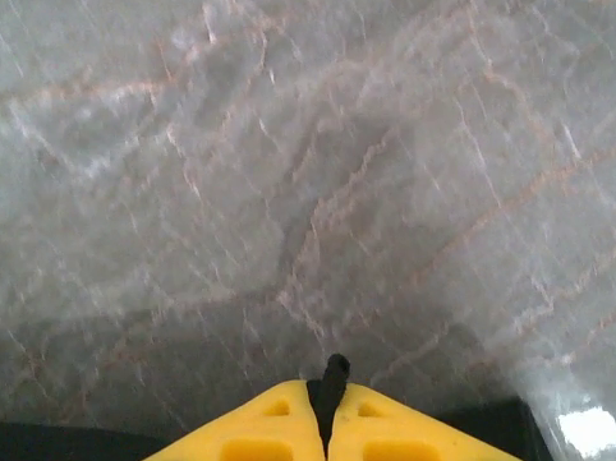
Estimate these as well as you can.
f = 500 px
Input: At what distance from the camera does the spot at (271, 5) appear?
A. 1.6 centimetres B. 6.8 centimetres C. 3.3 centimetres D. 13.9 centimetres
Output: D.
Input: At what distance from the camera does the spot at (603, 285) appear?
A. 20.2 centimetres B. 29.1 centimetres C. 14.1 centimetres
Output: C.
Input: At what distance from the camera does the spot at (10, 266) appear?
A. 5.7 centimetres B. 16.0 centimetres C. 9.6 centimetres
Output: B.
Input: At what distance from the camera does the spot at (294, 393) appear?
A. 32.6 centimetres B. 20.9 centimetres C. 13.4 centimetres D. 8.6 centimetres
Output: D.
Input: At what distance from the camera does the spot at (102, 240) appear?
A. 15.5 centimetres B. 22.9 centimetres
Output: A.
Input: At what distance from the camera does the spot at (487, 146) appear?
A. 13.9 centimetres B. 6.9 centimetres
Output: A.
